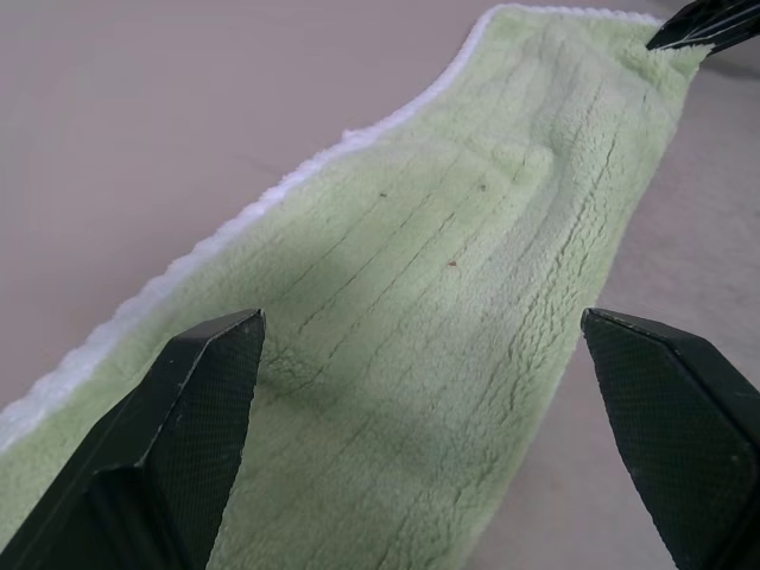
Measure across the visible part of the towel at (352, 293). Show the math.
True size: about 12.3 cm
Opposite edges: (270, 190), (506, 486)
Size in pixels = sqrt((506 - 270)^2 + (486 - 190)^2) = 379 px
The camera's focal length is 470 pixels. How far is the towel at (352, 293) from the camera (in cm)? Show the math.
Depth = focal length * true size / size in pixels = 470 * 12.3 / 379 = 15.3 cm
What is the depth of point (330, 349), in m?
0.13
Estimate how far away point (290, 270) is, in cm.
14.9
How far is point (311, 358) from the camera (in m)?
0.12
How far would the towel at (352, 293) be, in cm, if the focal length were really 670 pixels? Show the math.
Depth = focal length * true size / size in pixels = 670 * 12.3 / 379 = 21.7 cm
